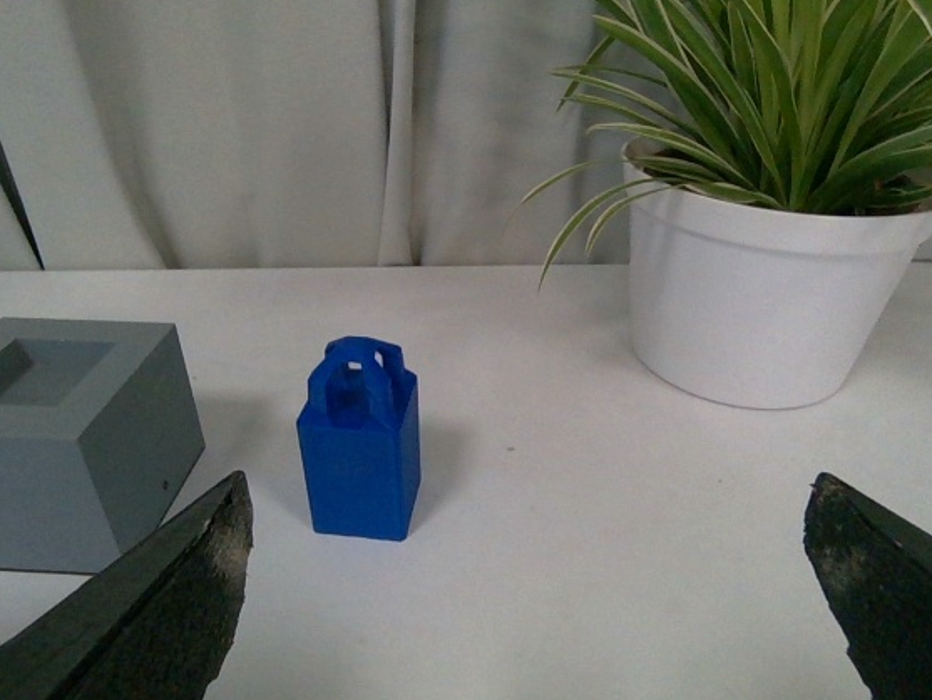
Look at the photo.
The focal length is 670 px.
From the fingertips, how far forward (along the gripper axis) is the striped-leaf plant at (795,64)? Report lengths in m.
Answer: 0.288 meters
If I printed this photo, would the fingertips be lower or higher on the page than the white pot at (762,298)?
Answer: lower
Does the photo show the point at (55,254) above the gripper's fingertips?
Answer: yes
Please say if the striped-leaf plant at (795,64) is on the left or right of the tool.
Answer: right
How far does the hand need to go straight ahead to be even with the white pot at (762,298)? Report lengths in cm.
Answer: 25.0 centimeters
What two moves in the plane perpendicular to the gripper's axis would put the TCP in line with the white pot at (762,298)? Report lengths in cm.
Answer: 15.6 centimeters to the right, 9.4 centimeters down
